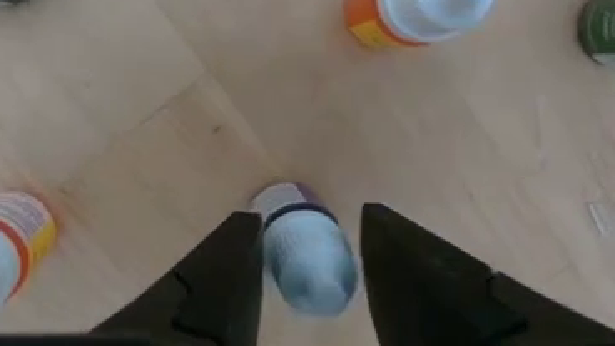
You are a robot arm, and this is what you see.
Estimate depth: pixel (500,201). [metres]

0.141 metres

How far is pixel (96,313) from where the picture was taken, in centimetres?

12.8 centimetres

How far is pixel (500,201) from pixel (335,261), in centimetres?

6.6 centimetres

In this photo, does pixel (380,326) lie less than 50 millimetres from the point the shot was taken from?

no

